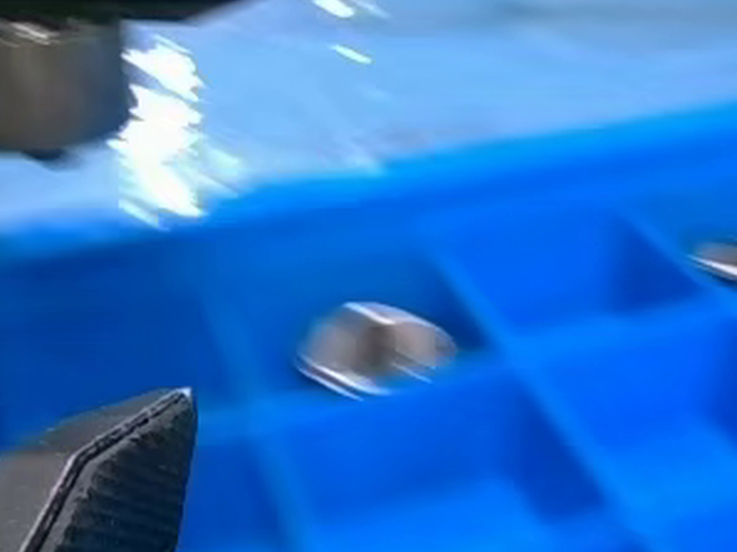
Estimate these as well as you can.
How far away does pixel (x=186, y=327) sit from the point where this was shot?
Answer:
Approximately 22.0 cm.
Which is the more distant of the blue tray seen at (x=634, y=550) and pixel (x=278, y=315)?
Answer:
Pixel (x=278, y=315).
For pixel (x=258, y=451) and pixel (x=3, y=486), which is farther from the camera?
Answer:
Pixel (x=258, y=451).
Given 20 cm, is pixel (x=50, y=526) nearer the camera than that? Write 1 for yes and 0 for no.
Answer:
1
is the camera less than 8.8 cm away from pixel (x=263, y=516)
Write 1 for yes and 0 for no.
Answer:
0
Let me know the depth of pixel (x=599, y=357).
Answer:
Approximately 20.6 cm.
